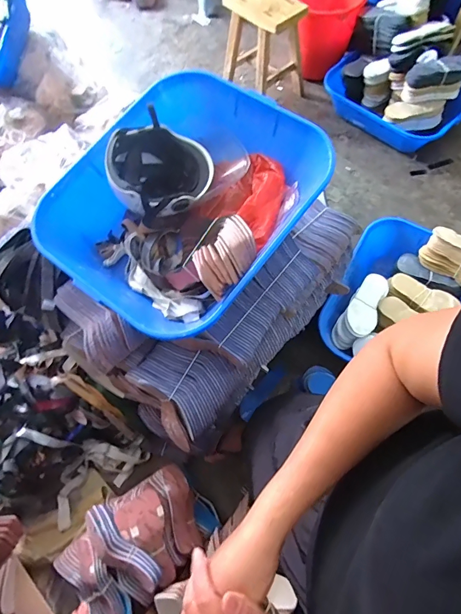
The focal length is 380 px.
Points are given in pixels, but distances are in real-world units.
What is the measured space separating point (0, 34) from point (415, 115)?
1687mm

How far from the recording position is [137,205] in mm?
878

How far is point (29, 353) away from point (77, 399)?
26.5 centimetres

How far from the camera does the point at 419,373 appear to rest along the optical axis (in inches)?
12.82

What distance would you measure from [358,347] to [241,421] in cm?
48.0

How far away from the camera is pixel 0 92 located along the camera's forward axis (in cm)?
156.7

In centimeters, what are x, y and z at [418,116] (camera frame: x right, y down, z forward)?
(79.0, -80.1, 160.2)

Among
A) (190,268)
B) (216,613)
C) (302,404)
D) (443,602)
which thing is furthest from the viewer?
(190,268)

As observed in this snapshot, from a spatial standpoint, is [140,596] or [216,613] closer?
[216,613]

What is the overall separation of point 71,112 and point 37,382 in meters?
1.192

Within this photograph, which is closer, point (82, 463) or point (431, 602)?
point (431, 602)

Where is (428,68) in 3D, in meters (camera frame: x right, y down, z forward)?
(0.804, -0.969, 1.541)

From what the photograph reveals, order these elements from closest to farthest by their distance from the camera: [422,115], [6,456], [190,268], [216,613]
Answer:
1. [216,613]
2. [190,268]
3. [6,456]
4. [422,115]

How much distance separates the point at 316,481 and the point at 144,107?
958 mm

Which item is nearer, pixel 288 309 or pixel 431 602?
pixel 431 602

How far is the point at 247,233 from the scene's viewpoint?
2.774 feet

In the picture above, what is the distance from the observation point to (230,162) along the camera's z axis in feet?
3.329

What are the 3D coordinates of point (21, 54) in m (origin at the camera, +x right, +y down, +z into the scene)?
(-0.847, -1.025, 1.543)

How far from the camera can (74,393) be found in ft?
3.622

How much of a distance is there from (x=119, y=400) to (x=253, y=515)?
861 millimetres

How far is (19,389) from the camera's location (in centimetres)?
112.7

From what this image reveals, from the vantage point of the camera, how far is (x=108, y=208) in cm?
98.1

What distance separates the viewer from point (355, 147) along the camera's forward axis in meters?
1.799
